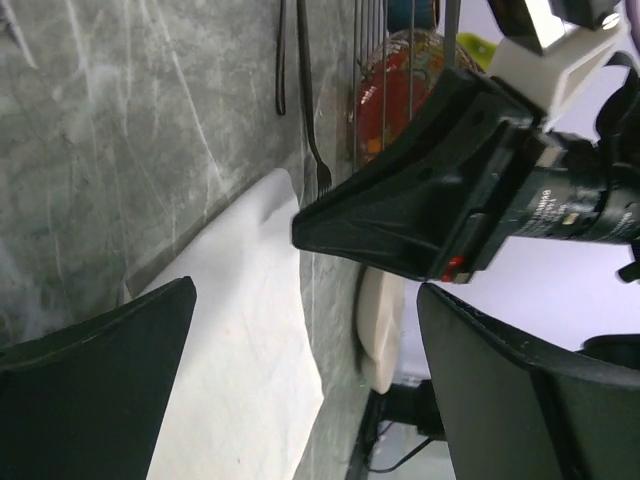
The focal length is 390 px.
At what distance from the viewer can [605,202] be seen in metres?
0.204

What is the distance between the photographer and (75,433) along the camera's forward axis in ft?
0.260

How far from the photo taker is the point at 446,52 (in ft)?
1.130

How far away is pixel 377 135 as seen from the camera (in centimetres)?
42.4

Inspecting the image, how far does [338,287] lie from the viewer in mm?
441

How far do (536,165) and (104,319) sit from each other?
6.70 inches

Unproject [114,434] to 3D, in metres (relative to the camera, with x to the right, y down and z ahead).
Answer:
(-0.050, 0.047, 0.094)

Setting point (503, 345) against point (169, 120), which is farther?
point (169, 120)

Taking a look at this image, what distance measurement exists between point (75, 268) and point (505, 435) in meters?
0.141

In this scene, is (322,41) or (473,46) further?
(473,46)

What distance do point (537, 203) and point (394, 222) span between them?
0.234 ft

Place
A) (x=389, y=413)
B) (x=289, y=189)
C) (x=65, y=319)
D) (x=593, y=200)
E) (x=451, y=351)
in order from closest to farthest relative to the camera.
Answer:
1. (x=451, y=351)
2. (x=65, y=319)
3. (x=593, y=200)
4. (x=289, y=189)
5. (x=389, y=413)

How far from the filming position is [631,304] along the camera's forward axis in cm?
74.0

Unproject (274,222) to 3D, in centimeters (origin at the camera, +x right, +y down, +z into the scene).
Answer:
(-3.1, -1.4, 27.9)

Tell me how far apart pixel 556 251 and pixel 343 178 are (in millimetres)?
533

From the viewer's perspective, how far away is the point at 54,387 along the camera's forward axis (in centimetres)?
7.3

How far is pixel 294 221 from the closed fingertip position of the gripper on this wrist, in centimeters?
7.3

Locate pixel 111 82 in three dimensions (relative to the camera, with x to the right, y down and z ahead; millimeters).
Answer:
(-79, -61, 148)

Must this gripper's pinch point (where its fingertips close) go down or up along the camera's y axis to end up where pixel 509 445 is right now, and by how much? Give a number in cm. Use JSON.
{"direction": "down", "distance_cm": 2.2}

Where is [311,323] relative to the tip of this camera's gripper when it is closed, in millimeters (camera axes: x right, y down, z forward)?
(-1, 57, 215)

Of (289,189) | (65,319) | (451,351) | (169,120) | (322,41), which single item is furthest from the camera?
(322,41)

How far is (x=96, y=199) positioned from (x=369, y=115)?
1.090ft

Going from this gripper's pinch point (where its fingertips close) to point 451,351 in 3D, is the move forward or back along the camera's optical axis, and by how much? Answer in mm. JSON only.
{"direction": "back", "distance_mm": 40}

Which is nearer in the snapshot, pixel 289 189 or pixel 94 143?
pixel 94 143

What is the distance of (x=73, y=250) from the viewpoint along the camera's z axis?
137 mm

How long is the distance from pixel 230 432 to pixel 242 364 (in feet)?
0.132

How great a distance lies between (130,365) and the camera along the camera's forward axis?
0.101m
